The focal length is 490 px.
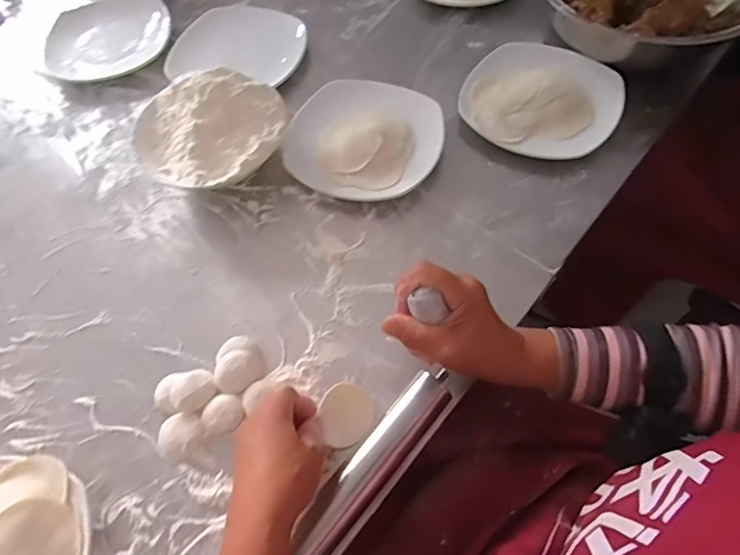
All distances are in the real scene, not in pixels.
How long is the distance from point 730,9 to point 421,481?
2.340ft

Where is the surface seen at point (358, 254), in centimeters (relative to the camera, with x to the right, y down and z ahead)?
(-1.2, -2.5, 52.5)

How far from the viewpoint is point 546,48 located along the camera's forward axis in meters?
0.65

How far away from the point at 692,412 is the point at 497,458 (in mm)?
173

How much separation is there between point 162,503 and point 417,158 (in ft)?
1.41

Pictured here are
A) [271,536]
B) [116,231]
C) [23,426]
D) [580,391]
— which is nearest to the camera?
[271,536]

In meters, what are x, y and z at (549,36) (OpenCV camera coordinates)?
(0.248, -0.333, 0.670)

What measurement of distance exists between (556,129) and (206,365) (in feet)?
1.54

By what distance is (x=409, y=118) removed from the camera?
585 millimetres

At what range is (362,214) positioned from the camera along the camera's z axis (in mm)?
550

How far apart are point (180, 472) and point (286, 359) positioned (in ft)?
0.43

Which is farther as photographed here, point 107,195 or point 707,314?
point 707,314

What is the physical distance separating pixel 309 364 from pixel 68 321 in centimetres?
26.1

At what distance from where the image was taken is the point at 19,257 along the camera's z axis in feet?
1.79

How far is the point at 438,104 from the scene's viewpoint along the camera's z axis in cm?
60.0

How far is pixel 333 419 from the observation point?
42.2cm

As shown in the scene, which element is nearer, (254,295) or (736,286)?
(254,295)

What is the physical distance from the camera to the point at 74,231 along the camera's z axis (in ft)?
1.82

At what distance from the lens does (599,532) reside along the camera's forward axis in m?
0.31

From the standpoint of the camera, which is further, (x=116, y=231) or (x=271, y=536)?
(x=116, y=231)

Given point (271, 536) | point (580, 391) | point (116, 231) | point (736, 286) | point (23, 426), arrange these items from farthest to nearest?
1. point (736, 286)
2. point (116, 231)
3. point (23, 426)
4. point (580, 391)
5. point (271, 536)

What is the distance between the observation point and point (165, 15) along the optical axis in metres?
0.70

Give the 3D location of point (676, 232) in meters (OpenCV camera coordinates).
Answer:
(0.410, -0.060, 0.650)
